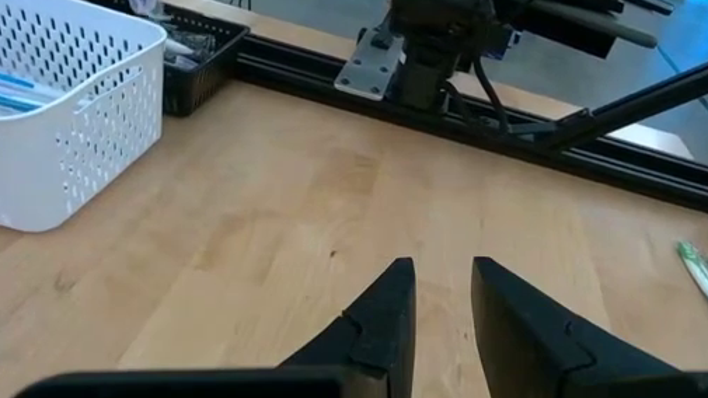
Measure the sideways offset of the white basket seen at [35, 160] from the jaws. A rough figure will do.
Left 197 mm
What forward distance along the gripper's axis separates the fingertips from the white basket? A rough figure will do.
125 mm
